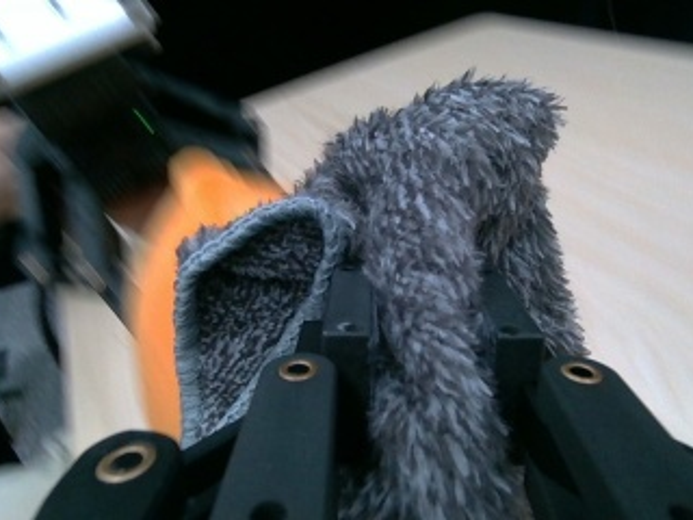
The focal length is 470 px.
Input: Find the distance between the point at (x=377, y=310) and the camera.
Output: Its depth is about 8.0 cm.
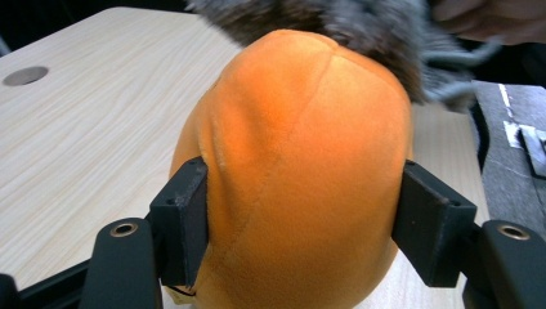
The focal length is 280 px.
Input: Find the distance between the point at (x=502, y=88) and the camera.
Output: Its depth is about 149.2 cm.
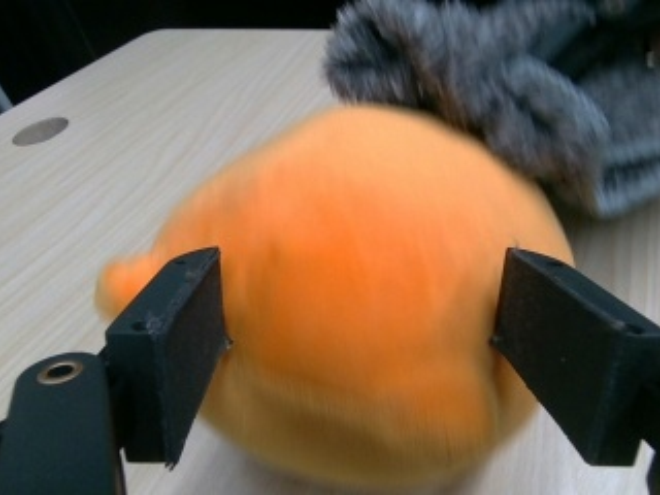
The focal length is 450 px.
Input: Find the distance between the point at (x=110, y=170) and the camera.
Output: Its depth is about 32.9 cm.
